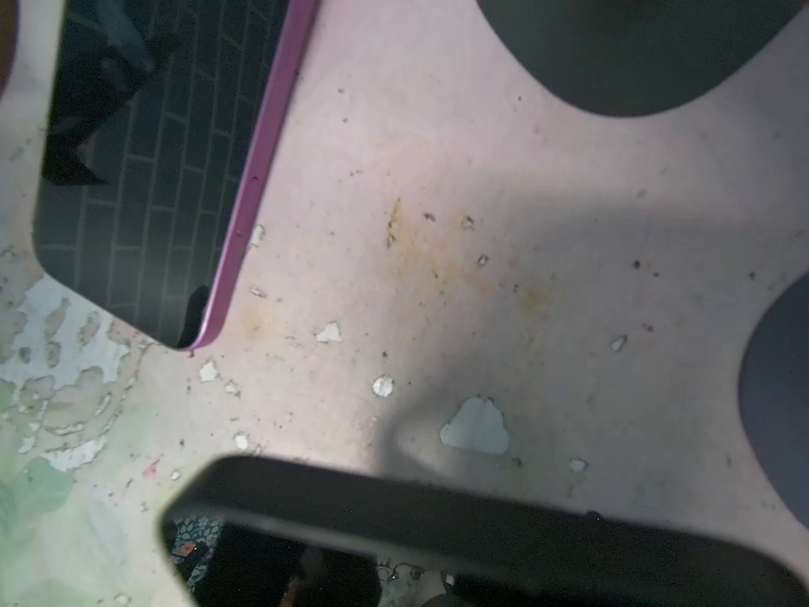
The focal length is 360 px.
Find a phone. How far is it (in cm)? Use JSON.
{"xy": [174, 80], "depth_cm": 10.0}
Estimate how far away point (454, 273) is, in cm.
10.3
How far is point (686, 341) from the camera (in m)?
0.096
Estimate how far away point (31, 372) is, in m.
0.138
